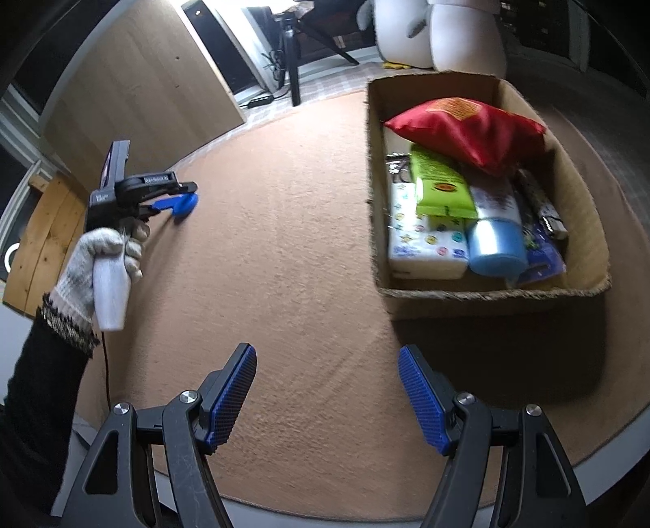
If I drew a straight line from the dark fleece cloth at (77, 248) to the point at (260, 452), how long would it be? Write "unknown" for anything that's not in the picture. unknown
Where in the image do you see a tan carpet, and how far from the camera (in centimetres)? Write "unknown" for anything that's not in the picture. (293, 228), 24.9 centimeters
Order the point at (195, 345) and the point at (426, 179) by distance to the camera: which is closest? The point at (426, 179)
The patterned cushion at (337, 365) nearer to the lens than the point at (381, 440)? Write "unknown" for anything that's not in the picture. unknown
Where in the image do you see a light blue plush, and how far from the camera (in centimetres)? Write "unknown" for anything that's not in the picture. unknown
